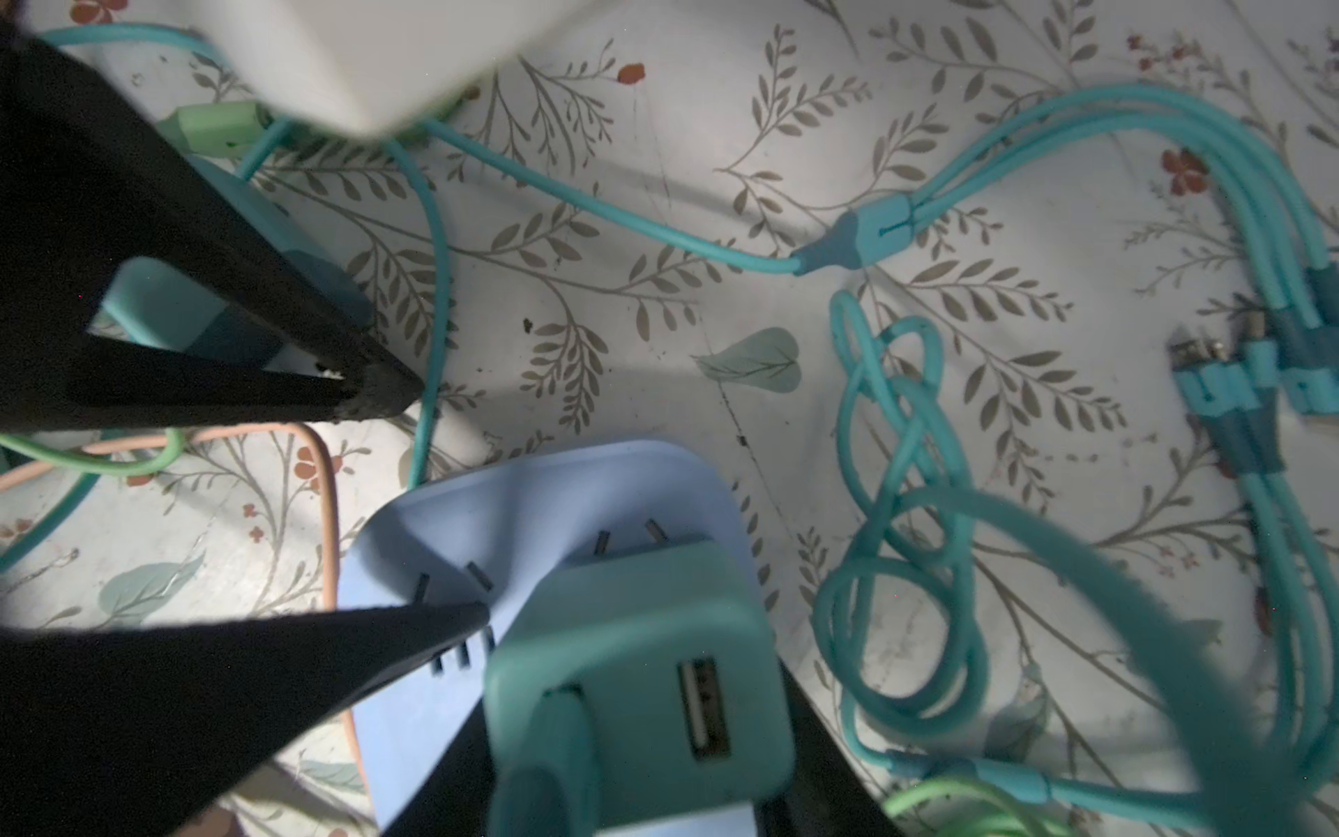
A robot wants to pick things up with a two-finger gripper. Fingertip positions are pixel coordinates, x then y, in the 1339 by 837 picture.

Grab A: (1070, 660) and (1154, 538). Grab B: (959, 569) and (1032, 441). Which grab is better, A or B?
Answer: A

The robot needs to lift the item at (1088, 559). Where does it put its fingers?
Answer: [[1050, 634], [1121, 528]]

